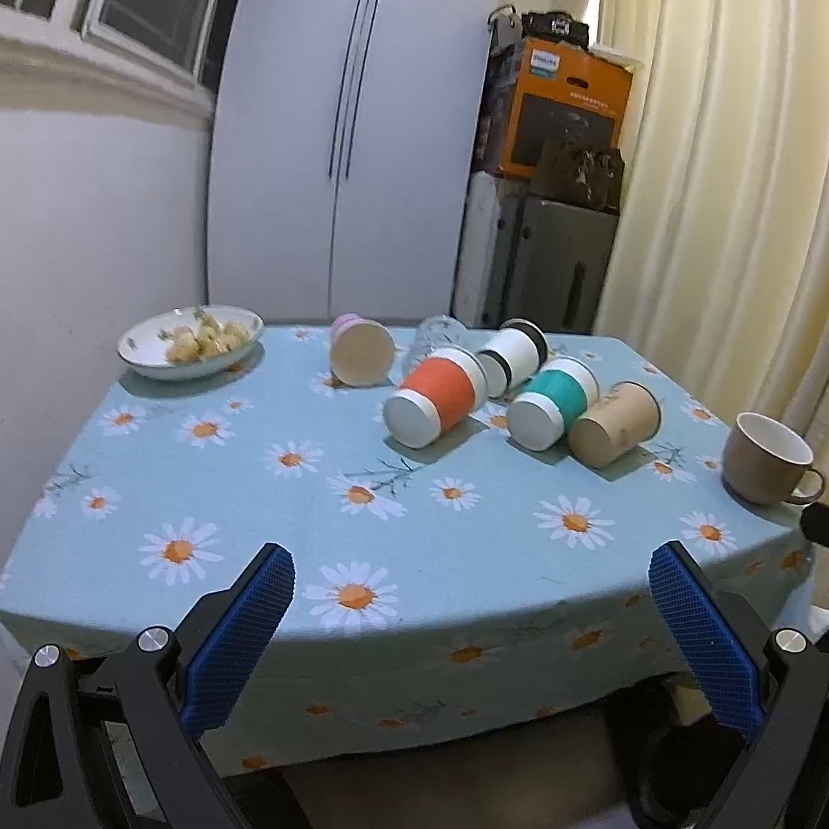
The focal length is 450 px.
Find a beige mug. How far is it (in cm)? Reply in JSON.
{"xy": [766, 460], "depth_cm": 36.6}
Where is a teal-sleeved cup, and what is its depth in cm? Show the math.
Pixel: (562, 389)
Opposite edges: (528, 382), (571, 422)
Size in the image = √((571 - 528)² + (422 - 382)²) = 59 px
True size ≈ 5.6 cm
Distance = focal length × true size / size in the image = 450 × 5.6 / 59 = 42.7 cm
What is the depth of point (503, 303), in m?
1.474
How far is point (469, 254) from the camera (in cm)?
167.0
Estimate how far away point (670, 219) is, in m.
1.167
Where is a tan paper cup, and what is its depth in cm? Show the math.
Pixel: (626, 418)
Opposite edges: (595, 403), (633, 447)
Size in the image = √((633 - 595)² + (447 - 403)²) = 58 px
True size ≈ 5.7 cm
Distance = focal length × true size / size in the image = 450 × 5.7 / 58 = 44.2 cm
